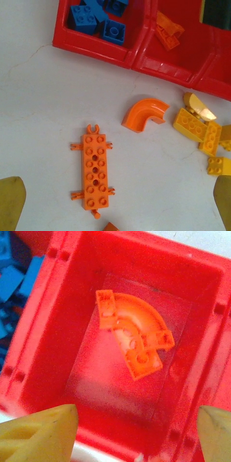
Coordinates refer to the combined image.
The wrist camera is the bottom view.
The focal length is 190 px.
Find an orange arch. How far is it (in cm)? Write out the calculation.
Location: (134, 338)
Opposite edges: (109, 290), (161, 368)
Apparent size = sqrt((161 - 109)^2 + (368 - 290)^2) = 94 px
True size: about 9.0 cm
Distance = focal length * true size / apparent size = 190 * 9.0 / 94 = 18.2 cm
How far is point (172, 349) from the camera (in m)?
0.20
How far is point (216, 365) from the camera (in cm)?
12.2
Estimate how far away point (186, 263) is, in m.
0.13
